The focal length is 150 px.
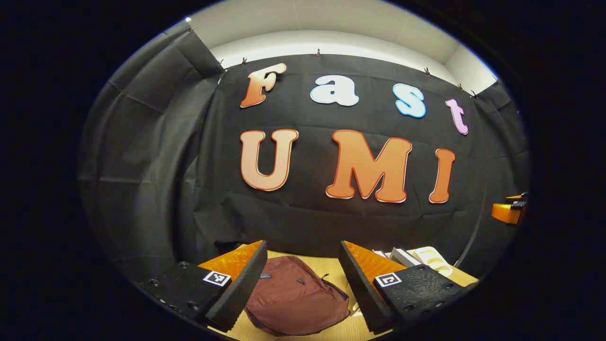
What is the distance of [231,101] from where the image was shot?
2.307 ft

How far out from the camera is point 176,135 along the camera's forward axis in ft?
1.822

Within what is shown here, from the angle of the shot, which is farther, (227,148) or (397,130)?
(227,148)

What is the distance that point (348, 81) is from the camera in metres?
0.571

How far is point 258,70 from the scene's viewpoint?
657 millimetres

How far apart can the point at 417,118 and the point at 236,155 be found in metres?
0.897

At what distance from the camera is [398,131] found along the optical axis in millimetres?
528

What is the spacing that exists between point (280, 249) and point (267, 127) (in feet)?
2.216

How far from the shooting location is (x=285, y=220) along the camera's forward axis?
2.129 ft

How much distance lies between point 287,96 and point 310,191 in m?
0.513

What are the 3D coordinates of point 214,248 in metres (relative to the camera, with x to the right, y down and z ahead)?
(-0.464, 0.453, 0.620)

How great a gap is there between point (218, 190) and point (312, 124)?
0.605m

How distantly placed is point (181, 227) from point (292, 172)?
674mm

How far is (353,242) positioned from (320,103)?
2.428 ft

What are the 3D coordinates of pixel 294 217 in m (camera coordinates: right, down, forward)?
(-0.031, 0.214, 0.640)

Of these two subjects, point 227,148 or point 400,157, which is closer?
point 400,157

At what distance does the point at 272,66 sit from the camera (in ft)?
2.091

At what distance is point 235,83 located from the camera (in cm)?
69.6

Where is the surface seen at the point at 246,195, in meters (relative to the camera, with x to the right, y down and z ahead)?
(-0.263, 0.118, 0.691)

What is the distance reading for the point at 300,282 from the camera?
40.2 cm
